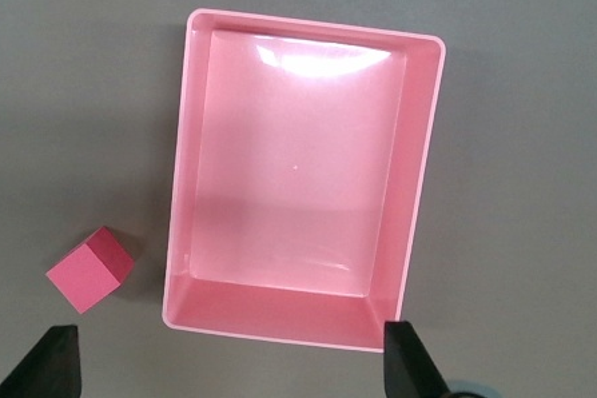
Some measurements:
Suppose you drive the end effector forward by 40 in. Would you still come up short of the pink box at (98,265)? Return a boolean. False
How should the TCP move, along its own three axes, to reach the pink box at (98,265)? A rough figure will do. Go 17 cm to the left, 12 cm down and 39 cm forward.
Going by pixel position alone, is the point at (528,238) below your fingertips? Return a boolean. False.
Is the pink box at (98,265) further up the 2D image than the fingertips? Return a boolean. True.
